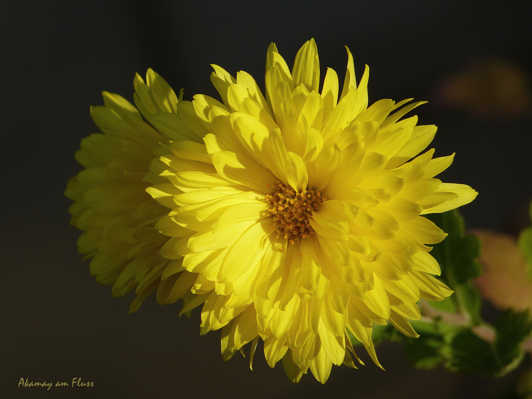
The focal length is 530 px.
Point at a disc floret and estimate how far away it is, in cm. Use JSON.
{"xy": [293, 211], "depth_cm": 9.2}
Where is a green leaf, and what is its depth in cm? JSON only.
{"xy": [459, 263], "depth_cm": 11.6}
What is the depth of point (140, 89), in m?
0.10
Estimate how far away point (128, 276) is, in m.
0.09
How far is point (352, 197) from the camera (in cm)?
8.4
